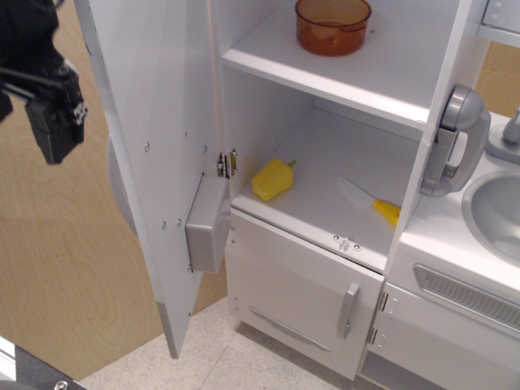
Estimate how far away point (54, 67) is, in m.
0.247
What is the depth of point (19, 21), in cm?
24.5
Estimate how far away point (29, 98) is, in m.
0.264
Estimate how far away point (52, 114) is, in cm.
25.6
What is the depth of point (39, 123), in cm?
25.9
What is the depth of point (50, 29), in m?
0.264
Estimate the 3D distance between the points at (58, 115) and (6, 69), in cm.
3.2
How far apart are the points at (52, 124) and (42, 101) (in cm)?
1.3
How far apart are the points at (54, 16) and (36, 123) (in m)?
0.059
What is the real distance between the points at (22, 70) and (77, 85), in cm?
2.9
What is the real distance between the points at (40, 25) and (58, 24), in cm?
1.3
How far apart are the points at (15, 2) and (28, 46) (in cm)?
2.4
